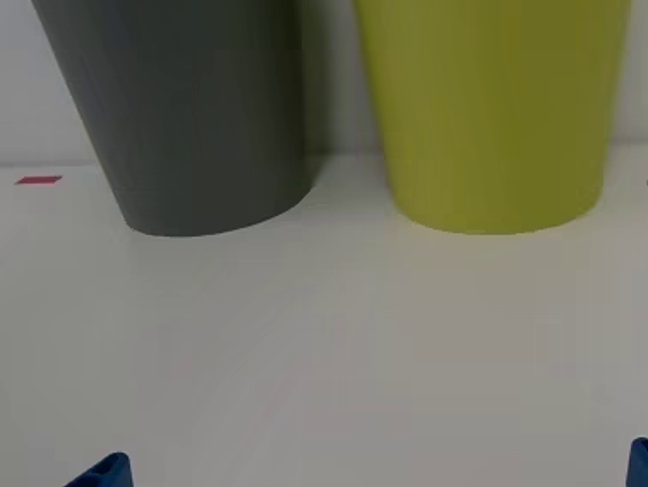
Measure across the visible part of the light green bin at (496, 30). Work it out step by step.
Real span: about 17.1 cm
Opposite edges: (363, 56), (629, 15)
Span in the image = sqrt((629 - 363)^2 + (56 - 15)^2) = 269 px
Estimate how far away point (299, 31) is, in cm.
50.1
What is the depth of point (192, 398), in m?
0.333
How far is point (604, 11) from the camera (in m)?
0.393
